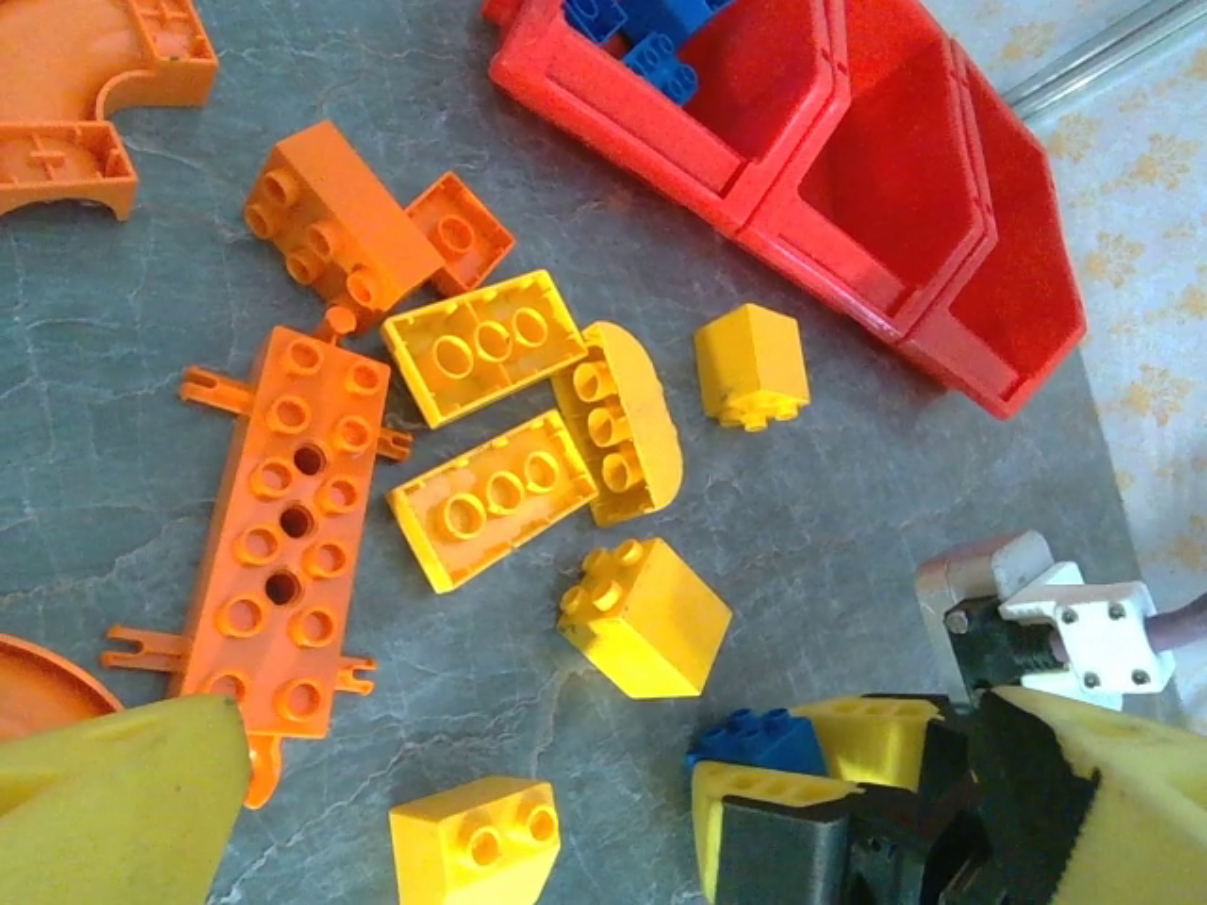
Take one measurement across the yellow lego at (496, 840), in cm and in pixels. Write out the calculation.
Physical size ≈ 4.2 cm
Opposite edges: (391, 840), (559, 840)
Size in pixels = 559 - 391 = 168 px
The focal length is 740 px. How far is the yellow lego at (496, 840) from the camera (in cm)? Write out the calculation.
Depth = focal length * physical size / size in pixels = 740 * 4.2 / 168 = 18.5 cm
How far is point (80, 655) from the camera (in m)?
0.16
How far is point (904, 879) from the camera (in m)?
0.17
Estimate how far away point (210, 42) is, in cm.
21.5
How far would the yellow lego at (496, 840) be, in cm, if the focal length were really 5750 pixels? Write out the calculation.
Depth = focal length * physical size / size in pixels = 5750 * 4.2 / 168 = 143.8 cm
